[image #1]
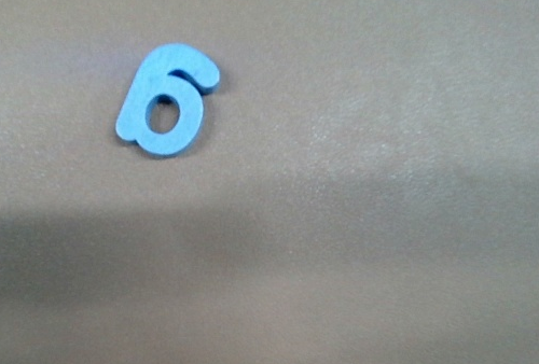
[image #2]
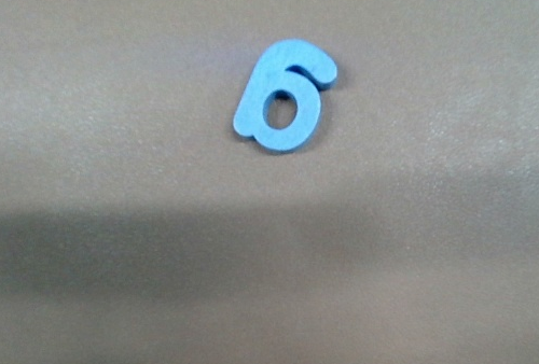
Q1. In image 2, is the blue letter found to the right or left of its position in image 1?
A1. Right

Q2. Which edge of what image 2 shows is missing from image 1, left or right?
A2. Left

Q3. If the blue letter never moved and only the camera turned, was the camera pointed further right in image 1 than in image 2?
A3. Yes

